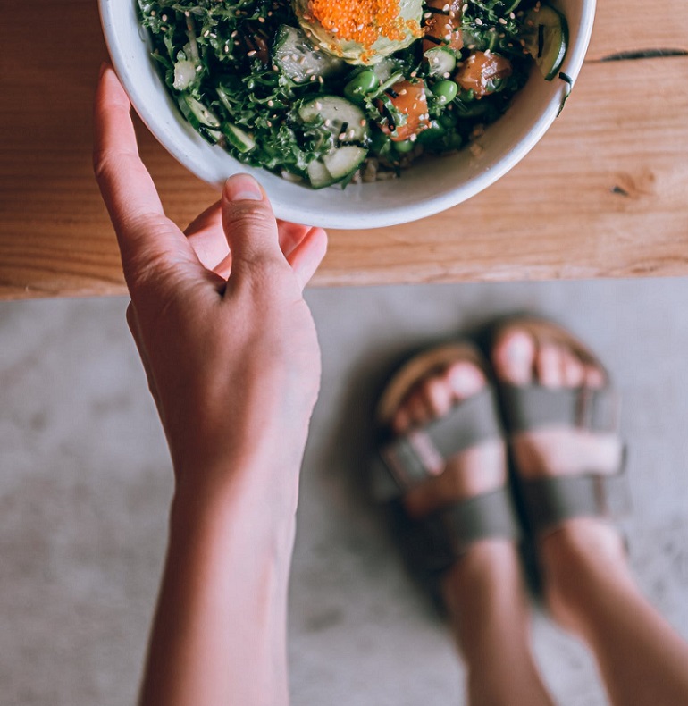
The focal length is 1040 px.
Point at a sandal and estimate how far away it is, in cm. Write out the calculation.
Position in the image: (432, 460)
Edge pixels: (432, 349), (448, 567)
Size in pixels = √((448 − 432)² + (567 − 349)²) = 219 px
Actual size ≈ 16.0 cm
Depth = focal length × actual size ÷ size in pixels = 1040 × 16.0 ÷ 219 = 76.0 cm
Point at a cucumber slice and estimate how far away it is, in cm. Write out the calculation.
Position in the image: (546, 38)
Edge pixels: (542, 5), (550, 79)
Size in pixels = √((550 − 542)² + (79 − 5)²) = 74 px
Actual size ≈ 3.1 cm
Depth = focal length × actual size ÷ size in pixels = 1040 × 3.1 ÷ 74 = 43.6 cm
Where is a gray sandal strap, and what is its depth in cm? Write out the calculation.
Position in the image: (435, 444)
Edge pixels: (373, 484), (496, 404)
Size in pixels = √((496 − 373)² + (484 − 404)²) = 147 px
Actual size ≈ 10.7 cm
Depth = focal length × actual size ÷ size in pixels = 1040 × 10.7 ÷ 147 = 75.7 cm
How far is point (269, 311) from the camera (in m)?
0.425
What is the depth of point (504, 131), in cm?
44.4
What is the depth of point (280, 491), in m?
0.431
